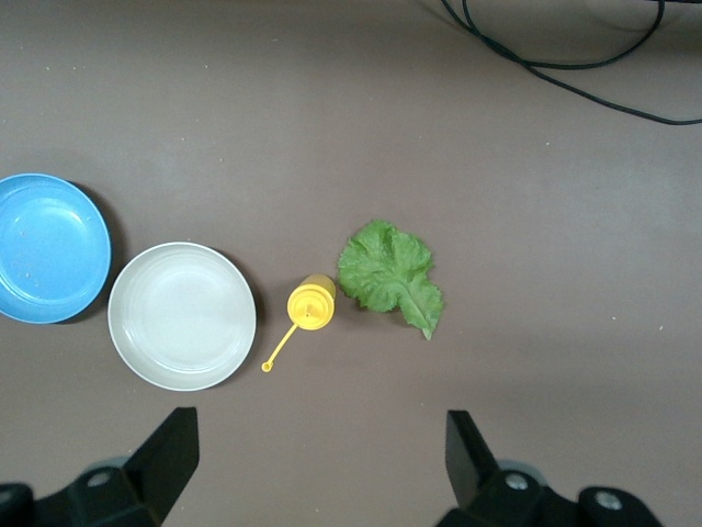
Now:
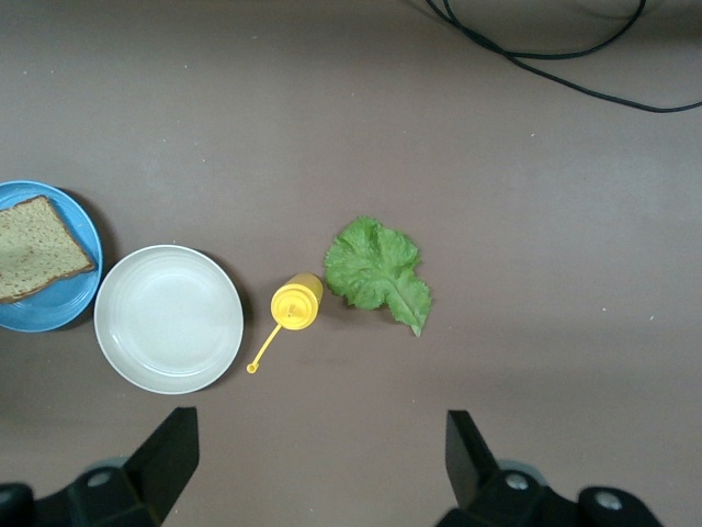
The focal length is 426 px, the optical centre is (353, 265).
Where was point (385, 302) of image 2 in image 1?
[397, 305]
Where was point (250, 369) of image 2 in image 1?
[265, 367]
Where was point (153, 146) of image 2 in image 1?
[171, 144]
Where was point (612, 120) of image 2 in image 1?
[626, 131]
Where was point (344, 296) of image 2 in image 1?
[357, 298]
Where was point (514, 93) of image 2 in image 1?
[531, 102]
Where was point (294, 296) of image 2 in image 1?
[311, 297]
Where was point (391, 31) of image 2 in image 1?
[410, 37]
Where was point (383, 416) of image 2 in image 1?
[391, 418]
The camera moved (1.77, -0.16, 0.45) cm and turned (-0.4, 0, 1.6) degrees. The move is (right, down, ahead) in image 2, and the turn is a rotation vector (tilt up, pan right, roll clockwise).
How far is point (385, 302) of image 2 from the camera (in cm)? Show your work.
In image 1: (397, 305)
Lens distortion: small
Without the rotation = (397, 305) rotated by (0.4, 0, -1.6) degrees = (398, 301)
Shift in x = 398 − 385 = 13 px
Pixels from centre = 398 − 353 = 45 px
Depth = (focal length × move right − pixels from centre × move ahead) ÷ shift = (426 × 1.77 − 45 × 0.45) ÷ 13 = (754.02 − 20.25) ÷ 13 = 733.77 ÷ 13 = 56.4 cm
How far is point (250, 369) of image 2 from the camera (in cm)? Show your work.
In image 1: (265, 367)
Lens distortion: small
Without the rotation = (265, 367) rotated by (0.4, 0, -1.6) degrees = (268, 366)
Shift in x = 268 − 250 = 18 px
Pixels from centre = 268 − 353 = -85 px
Depth = (focal length × move right − pixels from centre × move ahead) ÷ shift = (426 × 1.77 − (-85) × 0.45) ÷ 18 = (754.02 − (-38.25)) ÷ 18 = 792.27 ÷ 18 = 44.0 cm
